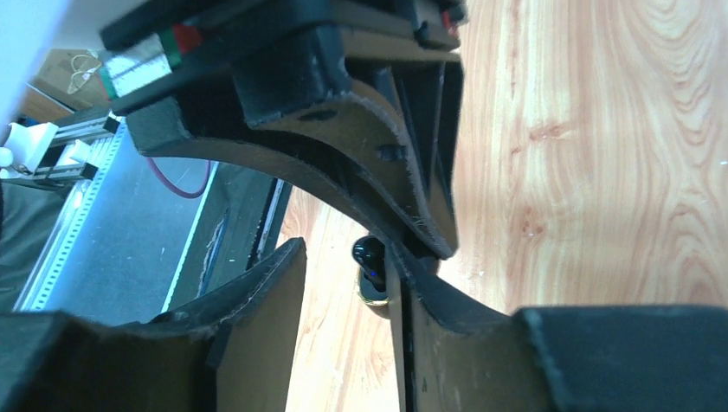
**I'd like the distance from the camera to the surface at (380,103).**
3.0 inches

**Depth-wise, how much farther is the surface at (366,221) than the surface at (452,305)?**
2.3 inches

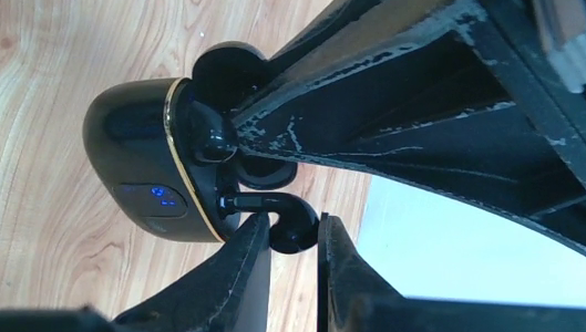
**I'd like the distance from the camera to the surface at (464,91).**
3.8 inches

